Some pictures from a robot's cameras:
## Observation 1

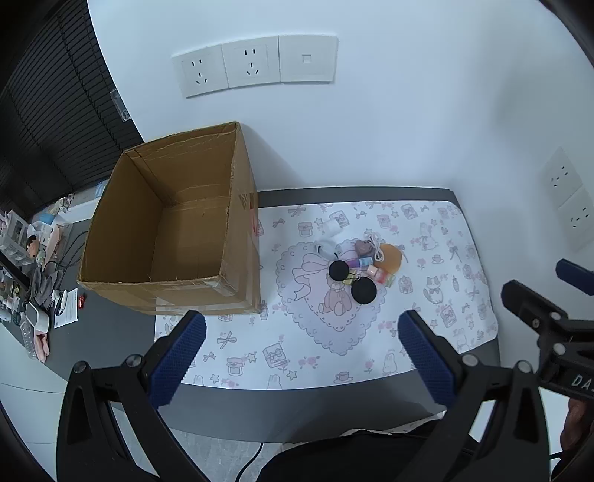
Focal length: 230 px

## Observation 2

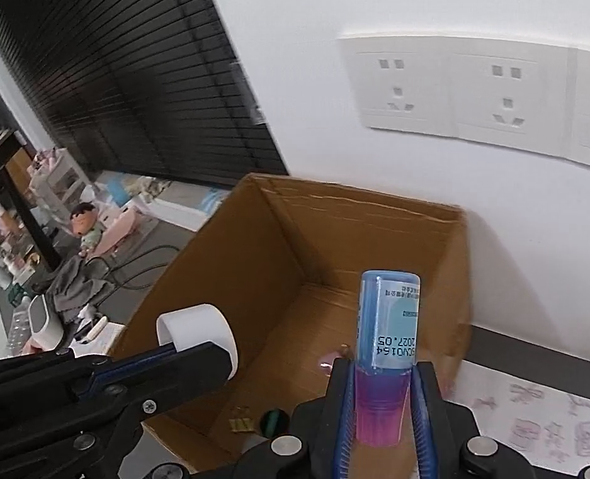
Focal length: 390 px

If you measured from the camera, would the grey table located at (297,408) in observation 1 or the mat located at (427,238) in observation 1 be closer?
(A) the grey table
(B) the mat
A
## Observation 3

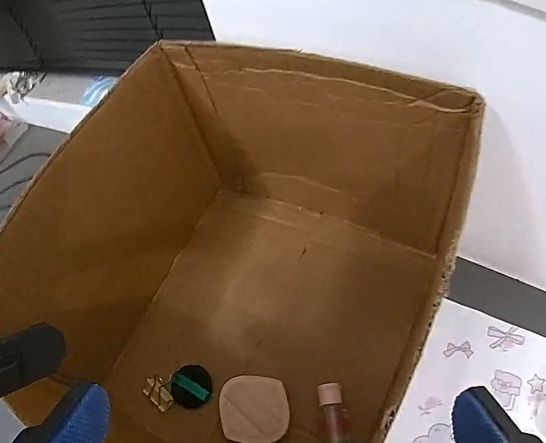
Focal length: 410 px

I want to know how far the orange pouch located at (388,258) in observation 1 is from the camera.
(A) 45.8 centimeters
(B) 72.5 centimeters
A
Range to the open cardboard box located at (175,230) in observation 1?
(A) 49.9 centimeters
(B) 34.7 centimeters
A
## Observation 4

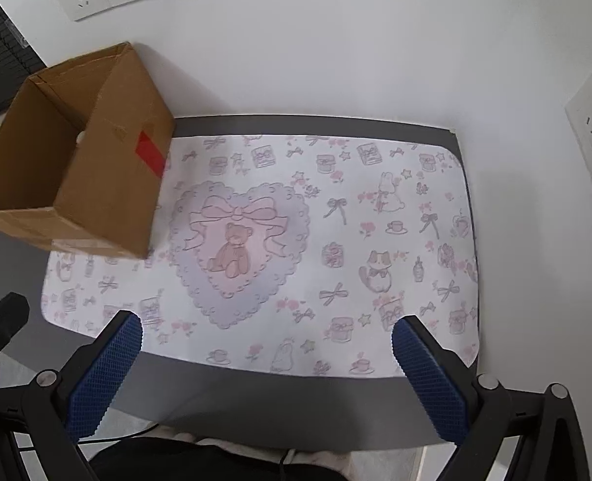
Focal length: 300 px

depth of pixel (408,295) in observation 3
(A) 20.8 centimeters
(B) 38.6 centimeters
B
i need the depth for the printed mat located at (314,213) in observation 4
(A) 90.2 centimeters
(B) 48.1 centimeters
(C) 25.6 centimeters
B
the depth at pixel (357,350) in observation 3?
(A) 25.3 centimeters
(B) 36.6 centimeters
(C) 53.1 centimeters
B
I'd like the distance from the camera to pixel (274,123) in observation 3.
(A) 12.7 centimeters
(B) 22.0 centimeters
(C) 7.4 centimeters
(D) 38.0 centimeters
D
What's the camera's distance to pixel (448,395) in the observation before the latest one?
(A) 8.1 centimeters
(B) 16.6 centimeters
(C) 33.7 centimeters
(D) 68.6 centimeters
C
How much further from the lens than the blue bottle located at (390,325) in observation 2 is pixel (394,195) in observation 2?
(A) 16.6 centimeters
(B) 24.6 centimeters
B
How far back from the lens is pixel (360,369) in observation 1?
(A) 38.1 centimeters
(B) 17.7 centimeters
A
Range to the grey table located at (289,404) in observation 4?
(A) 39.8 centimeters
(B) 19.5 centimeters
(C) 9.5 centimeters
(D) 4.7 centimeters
A
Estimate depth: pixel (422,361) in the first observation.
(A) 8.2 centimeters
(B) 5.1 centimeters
A
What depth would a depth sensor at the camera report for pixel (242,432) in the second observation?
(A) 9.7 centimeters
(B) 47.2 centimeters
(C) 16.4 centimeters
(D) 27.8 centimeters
B
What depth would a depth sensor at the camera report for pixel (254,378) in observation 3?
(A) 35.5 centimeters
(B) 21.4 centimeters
A
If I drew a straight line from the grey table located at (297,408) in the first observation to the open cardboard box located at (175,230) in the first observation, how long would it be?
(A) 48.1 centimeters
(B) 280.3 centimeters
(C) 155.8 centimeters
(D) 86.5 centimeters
A
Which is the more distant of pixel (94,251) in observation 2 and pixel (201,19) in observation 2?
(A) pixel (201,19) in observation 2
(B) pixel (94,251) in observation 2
B
